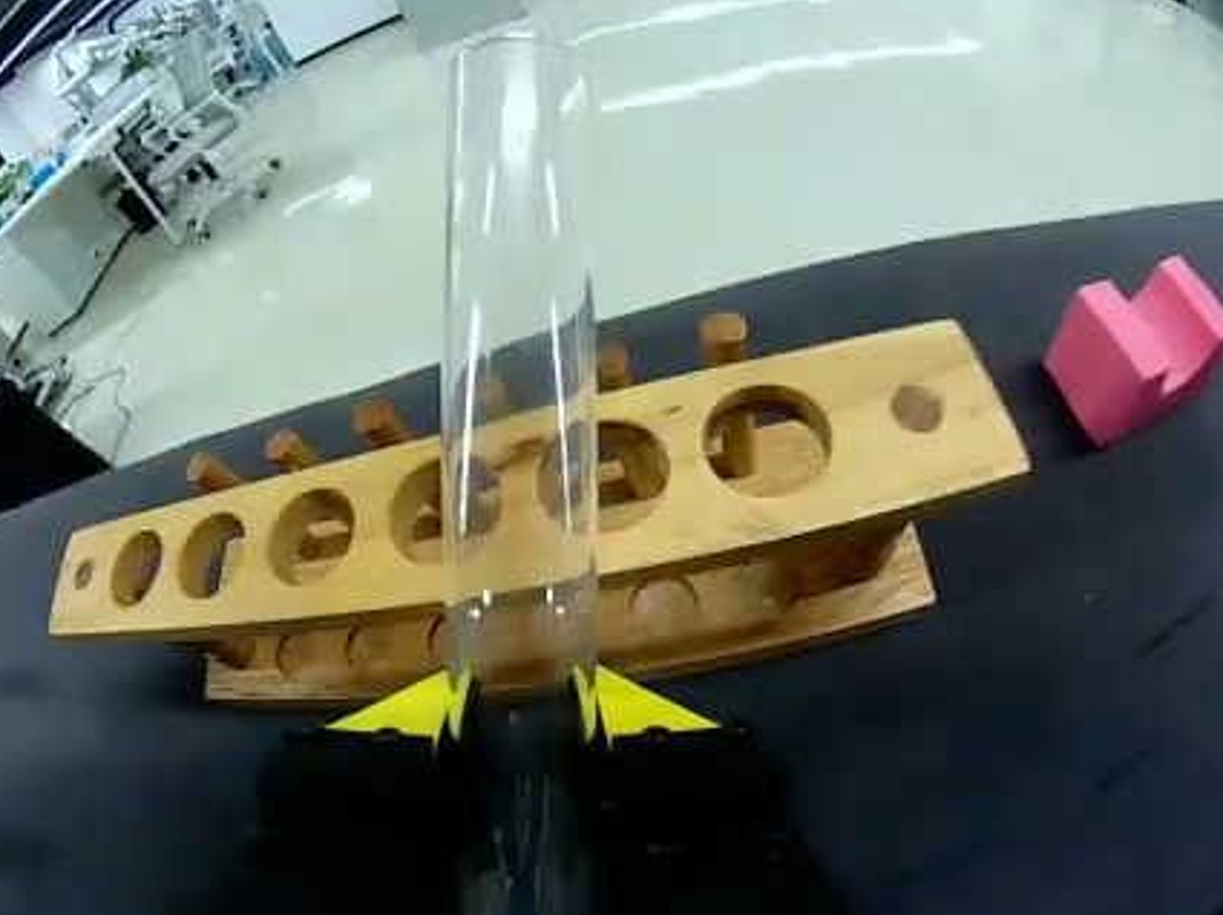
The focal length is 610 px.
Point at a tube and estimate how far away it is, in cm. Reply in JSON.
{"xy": [516, 271], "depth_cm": 9.8}
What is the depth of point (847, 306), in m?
0.208
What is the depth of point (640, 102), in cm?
193.7
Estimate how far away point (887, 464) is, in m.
0.088
